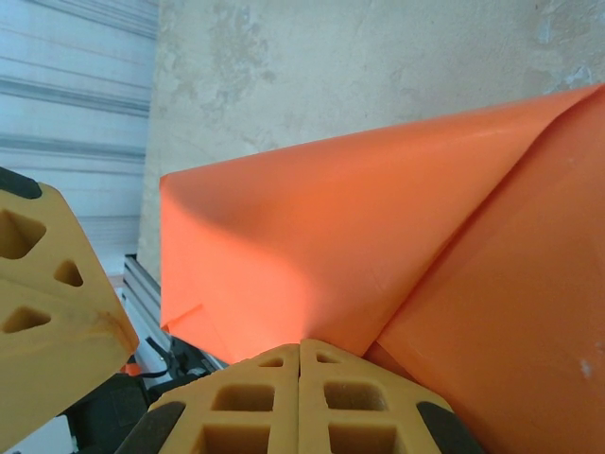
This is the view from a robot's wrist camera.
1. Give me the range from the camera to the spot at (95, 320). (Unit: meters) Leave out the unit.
0.069
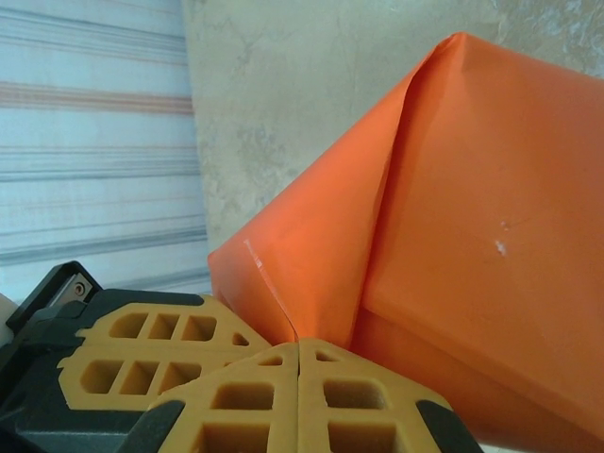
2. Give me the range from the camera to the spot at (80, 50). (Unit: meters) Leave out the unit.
0.555
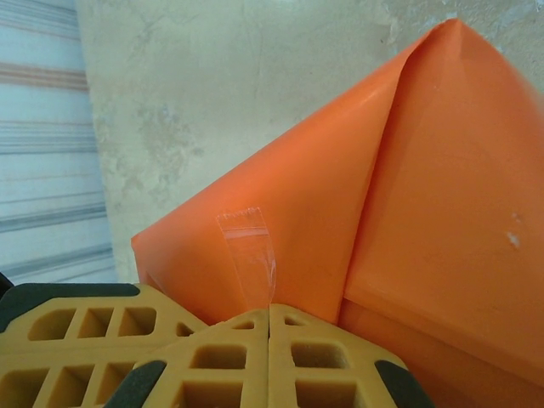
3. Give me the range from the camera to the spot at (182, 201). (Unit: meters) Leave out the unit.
0.394
